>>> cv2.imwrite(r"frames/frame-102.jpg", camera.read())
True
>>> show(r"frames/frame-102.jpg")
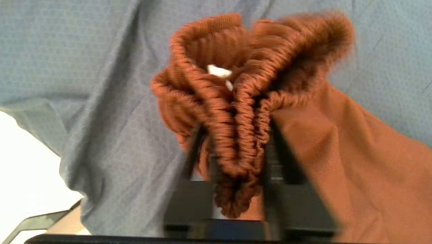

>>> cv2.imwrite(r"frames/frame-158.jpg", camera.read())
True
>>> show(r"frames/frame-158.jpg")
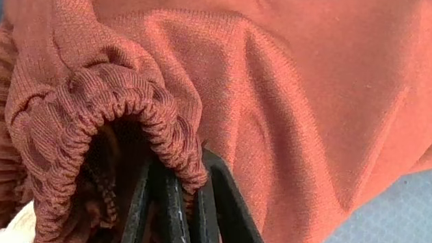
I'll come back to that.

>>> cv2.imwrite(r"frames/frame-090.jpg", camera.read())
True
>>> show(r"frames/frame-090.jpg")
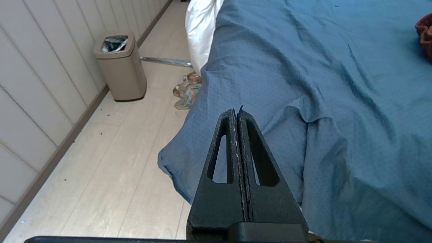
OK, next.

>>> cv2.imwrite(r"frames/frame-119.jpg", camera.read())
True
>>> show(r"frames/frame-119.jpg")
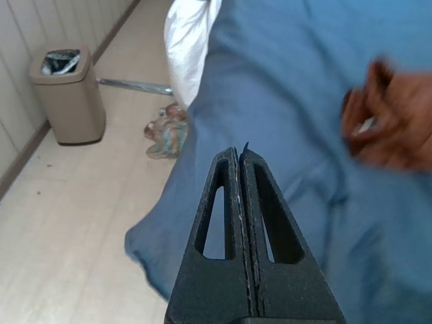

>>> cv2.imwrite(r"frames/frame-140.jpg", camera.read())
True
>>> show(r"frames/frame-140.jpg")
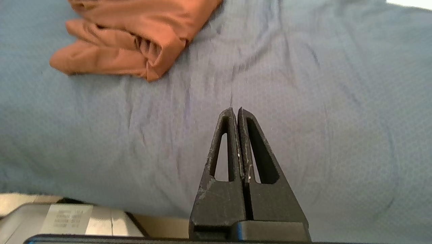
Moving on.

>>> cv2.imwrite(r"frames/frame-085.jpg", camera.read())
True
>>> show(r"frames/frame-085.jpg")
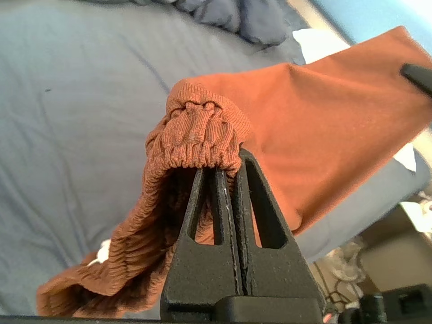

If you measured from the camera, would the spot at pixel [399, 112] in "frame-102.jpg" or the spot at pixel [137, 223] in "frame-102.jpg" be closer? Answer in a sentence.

Looking at the spot at pixel [399, 112] in "frame-102.jpg" and the spot at pixel [137, 223] in "frame-102.jpg", what sits nearer the lens is the spot at pixel [137, 223] in "frame-102.jpg".

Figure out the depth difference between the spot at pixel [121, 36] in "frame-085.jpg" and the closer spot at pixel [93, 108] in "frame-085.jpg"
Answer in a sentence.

Subtracting the depth of the spot at pixel [93, 108] in "frame-085.jpg" from that of the spot at pixel [121, 36] in "frame-085.jpg" gives 7.9in.

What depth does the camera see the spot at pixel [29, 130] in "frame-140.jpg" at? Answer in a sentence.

The distance between the lens and the spot at pixel [29, 130] in "frame-140.jpg" is 8.9in.

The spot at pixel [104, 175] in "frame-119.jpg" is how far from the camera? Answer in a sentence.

The spot at pixel [104, 175] in "frame-119.jpg" lies at roughly 46.1in from the camera.

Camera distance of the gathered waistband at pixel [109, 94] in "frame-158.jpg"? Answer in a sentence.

The gathered waistband at pixel [109, 94] in "frame-158.jpg" has a depth from the camera of 3.7in.

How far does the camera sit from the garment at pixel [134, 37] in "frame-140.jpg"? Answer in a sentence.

Measured from the camera, the garment at pixel [134, 37] in "frame-140.jpg" is 10.2in away.

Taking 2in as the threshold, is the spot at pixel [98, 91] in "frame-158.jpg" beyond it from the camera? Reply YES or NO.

YES

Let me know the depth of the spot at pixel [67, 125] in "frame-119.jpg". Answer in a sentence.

The distance from the camera to the spot at pixel [67, 125] in "frame-119.jpg" is 47.4in.

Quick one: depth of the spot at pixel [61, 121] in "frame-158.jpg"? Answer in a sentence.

The spot at pixel [61, 121] in "frame-158.jpg" lies at roughly 3.9in from the camera.

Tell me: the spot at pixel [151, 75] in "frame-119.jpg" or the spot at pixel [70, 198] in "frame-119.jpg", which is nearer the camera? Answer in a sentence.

Between the spot at pixel [151, 75] in "frame-119.jpg" and the spot at pixel [70, 198] in "frame-119.jpg", the lens is nearest to the spot at pixel [70, 198] in "frame-119.jpg".

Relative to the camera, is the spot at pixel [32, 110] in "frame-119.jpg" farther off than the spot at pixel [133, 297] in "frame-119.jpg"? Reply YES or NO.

YES

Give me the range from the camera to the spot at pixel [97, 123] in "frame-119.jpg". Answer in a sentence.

The spot at pixel [97, 123] in "frame-119.jpg" appears at a camera distance of 49.3in.

